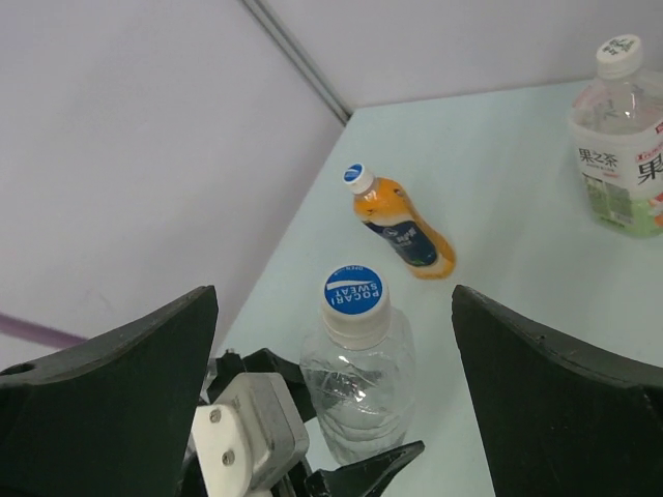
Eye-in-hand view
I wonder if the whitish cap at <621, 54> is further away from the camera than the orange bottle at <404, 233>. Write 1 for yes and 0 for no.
0
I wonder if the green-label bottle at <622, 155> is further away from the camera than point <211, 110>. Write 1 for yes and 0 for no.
0
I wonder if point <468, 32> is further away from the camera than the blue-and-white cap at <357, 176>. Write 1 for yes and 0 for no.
1
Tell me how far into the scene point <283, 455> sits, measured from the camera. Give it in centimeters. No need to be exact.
Roughly 17 cm
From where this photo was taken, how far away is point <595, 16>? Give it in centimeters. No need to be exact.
Roughly 52 cm
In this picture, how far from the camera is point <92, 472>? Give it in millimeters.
Roughly 77 mm
